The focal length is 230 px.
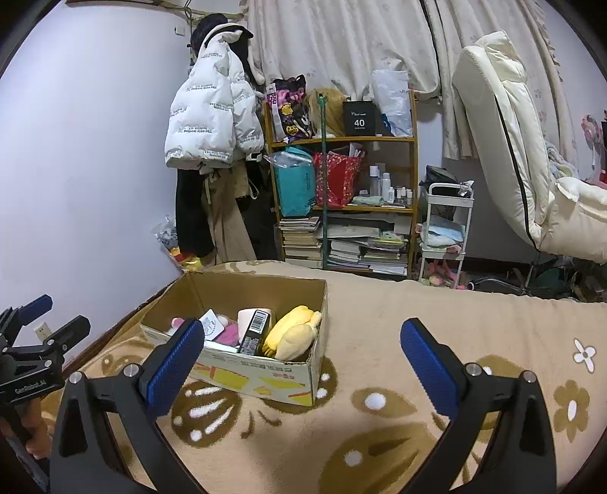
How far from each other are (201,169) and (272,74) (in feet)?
2.260

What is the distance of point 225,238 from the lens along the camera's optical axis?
1208 millimetres

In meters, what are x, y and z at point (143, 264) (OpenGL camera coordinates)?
(-0.878, -0.068, -1.082)

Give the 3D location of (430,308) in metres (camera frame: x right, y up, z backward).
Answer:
(0.253, -0.111, -0.406)

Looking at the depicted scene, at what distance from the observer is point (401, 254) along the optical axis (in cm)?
111.0

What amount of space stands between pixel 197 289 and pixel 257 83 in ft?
3.900

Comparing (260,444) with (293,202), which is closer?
(260,444)

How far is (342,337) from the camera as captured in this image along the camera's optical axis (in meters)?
0.375

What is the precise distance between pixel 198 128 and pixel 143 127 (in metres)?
0.547

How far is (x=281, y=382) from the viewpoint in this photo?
0.778 feet

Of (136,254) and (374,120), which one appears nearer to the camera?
(374,120)

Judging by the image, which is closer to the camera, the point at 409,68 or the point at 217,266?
the point at 217,266

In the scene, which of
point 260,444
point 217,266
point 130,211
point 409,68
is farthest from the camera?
point 130,211

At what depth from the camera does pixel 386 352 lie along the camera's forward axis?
0.329 metres

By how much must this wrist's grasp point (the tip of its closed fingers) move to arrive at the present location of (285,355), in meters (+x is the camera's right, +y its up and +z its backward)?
(-0.018, -0.068, -0.094)

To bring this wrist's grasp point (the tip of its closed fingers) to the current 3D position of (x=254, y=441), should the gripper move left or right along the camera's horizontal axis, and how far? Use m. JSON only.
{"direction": "left", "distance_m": 0.060}

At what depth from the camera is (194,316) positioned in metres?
0.394

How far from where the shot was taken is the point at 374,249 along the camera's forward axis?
113.7 cm

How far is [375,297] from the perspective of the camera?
0.464 metres

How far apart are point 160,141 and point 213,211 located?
0.559 meters

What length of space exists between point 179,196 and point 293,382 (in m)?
1.073

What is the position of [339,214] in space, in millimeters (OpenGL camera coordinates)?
(184, 189, -1144)

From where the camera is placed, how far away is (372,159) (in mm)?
1171

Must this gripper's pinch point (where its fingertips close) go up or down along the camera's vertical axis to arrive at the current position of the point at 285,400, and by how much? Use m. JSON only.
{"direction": "down", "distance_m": 0.157}

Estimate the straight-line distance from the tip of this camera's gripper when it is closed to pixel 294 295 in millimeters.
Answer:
224

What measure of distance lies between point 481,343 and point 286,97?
111.6cm

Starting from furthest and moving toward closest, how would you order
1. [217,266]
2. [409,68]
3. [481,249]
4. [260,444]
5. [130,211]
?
[481,249]
[130,211]
[409,68]
[217,266]
[260,444]
